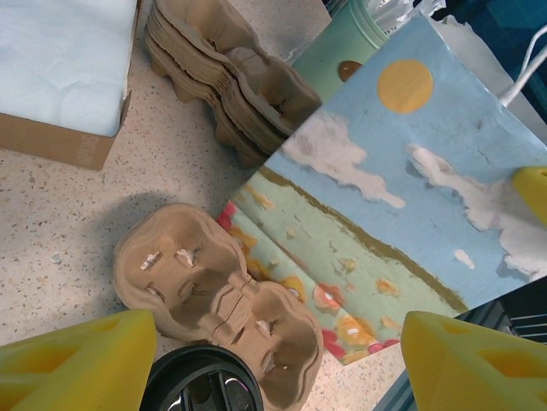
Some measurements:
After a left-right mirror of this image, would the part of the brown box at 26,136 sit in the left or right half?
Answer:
right
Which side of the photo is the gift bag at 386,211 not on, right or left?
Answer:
left
